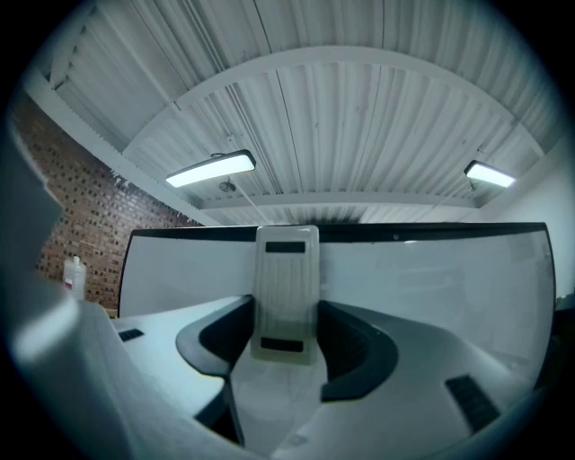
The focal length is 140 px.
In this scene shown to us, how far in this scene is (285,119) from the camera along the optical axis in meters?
1.055

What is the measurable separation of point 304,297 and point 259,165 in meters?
1.820

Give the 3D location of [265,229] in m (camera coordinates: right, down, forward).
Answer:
(-0.016, 0.002, 0.105)

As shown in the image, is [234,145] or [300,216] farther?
[300,216]

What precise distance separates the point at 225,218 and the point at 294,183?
239.9 centimetres

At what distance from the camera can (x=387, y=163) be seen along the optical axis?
1.355 m

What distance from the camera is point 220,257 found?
0.138 metres

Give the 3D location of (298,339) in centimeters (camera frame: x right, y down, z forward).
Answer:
(1.0, 8.0, 8.1)

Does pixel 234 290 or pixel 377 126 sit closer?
pixel 234 290

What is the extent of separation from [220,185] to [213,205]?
1.243m

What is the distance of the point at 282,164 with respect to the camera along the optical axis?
5.323 ft

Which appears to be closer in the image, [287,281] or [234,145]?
[287,281]

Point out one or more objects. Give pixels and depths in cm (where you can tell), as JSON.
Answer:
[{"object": "whiteboard", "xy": [431, 270]}, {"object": "eraser", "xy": [286, 294], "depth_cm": 9.1}]

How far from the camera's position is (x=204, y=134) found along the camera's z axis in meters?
1.189

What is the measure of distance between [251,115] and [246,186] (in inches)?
46.47

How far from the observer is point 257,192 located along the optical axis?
7.427 ft

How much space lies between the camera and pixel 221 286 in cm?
13.1

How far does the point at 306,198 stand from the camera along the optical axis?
2102 millimetres
